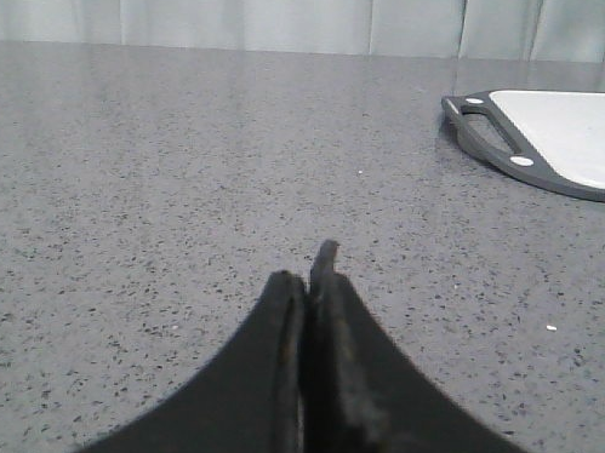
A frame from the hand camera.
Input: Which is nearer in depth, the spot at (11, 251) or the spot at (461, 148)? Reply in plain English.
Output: The spot at (11, 251) is closest.
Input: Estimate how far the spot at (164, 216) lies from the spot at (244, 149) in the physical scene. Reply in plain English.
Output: 11.6 centimeters
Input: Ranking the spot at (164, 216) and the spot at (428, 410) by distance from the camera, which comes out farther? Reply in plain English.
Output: The spot at (164, 216) is the farther one.
